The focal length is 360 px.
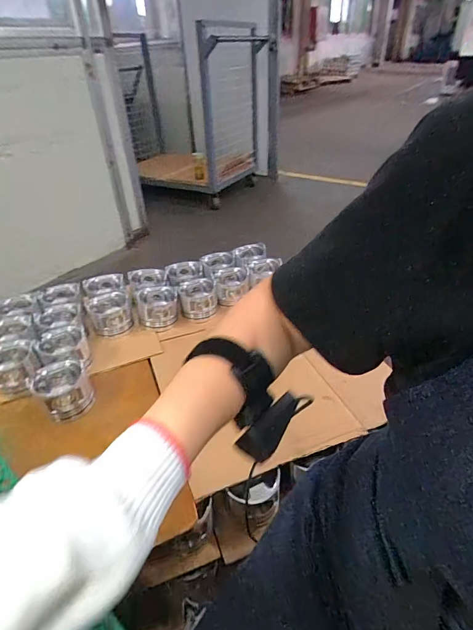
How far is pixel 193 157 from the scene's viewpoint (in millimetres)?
2723

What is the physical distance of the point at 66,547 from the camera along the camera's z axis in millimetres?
192

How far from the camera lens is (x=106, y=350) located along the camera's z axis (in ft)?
3.279

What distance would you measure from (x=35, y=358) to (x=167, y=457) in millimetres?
721

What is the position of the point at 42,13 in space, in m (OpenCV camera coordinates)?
(-0.804, -1.253, 1.512)

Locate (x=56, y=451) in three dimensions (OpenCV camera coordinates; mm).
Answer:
(-407, 310, 824)

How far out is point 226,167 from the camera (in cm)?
260.9

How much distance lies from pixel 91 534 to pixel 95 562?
0.013 meters

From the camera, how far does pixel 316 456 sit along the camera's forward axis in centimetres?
69.4

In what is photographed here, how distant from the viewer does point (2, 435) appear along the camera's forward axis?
2.580 feet

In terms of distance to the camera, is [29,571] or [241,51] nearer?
[29,571]

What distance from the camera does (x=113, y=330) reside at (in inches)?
39.00

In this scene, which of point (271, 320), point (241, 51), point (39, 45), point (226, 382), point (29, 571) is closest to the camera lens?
point (29, 571)

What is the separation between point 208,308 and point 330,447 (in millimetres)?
511

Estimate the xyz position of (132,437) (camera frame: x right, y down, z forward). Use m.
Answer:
(-0.075, 0.088, 0.262)

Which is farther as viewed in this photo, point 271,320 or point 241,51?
point 241,51

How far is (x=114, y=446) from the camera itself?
0.260 meters

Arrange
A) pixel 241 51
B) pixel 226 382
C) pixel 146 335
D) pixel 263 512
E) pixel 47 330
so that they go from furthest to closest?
pixel 241 51
pixel 146 335
pixel 47 330
pixel 263 512
pixel 226 382

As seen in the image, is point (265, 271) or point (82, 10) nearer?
point (265, 271)

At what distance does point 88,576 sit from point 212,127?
2583 mm

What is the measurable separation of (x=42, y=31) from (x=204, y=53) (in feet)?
2.737

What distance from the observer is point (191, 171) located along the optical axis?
106.76 inches

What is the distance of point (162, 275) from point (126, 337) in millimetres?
237
